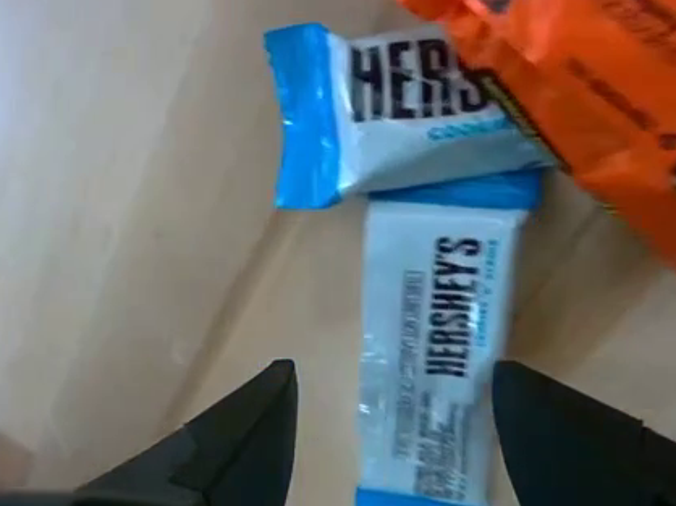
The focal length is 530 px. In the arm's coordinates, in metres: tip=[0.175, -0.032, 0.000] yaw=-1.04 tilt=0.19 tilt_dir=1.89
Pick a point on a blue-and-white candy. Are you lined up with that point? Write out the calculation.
Blue-and-white candy: pixel (434, 375)
Spot straight below the gripper: (400, 369)
Error right in the picture: about 0.008 m
Error up in the picture: about -0.001 m
Picture right, in the arm's axes = (cos(yaw), sin(yaw)) = (cos(-1.04), sin(-1.04)) = (0.506, -0.862)
Picture up, in the arm's axes = (-sin(yaw), cos(yaw)) = (0.862, 0.506)
Move = error right * picture right + error up * picture up = 0.008 * (0.506, -0.862) + (-0.001) * (0.862, 0.506) = (0.003, -0.007) m
Target = tip + move = (0.175, -0.032) + (0.003, -0.007) = (0.178, -0.039) m
Distance to move = sqrt(0.003^2 + (-0.007)^2) = 0.008 m
Lined up (within 0.02 m)? 0.008 < 0.02, so yes
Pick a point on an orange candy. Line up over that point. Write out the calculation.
Orange candy: pixel (636, 92)
Spot straight below the gripper: (400, 369)
Error right in the picture: about 0.032 m
Error up in the picture: about 0.055 m
Picture right, in the arm's axes = (cos(yaw), sin(yaw)) = (cos(-1.04), sin(-1.04)) = (0.506, -0.862)
Picture up, in the arm's axes = (-sin(yaw), cos(yaw)) = (0.862, 0.506)
Move = error right * picture right + error up * picture up = 0.032 * (0.506, -0.862) + 0.055 * (0.862, 0.506) = (0.064, 0.000) m
Target = tip + move = (0.175, -0.032) + (0.064, 0.000) = (0.239, -0.032) m
Distance to move = sqrt(0.064^2 + 0.000^2) = 0.064 m
Lined up already (within 0.02 m)? 0.064 >= 0.02, so no
